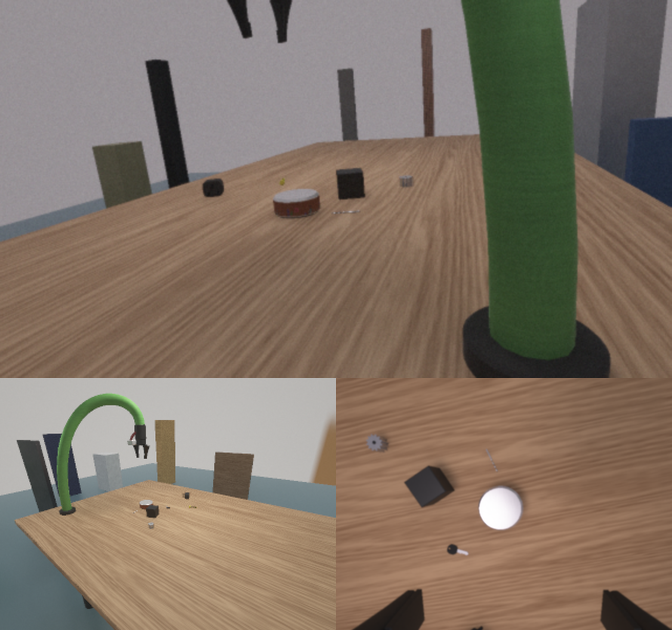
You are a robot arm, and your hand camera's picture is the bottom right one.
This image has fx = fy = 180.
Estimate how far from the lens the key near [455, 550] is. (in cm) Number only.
39.1

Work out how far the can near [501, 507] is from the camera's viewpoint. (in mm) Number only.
343

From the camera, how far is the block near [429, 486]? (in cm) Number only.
32.7

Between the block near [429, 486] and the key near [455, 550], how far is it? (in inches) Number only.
5.8

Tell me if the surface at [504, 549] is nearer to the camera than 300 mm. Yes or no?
No

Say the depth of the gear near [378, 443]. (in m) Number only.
0.357

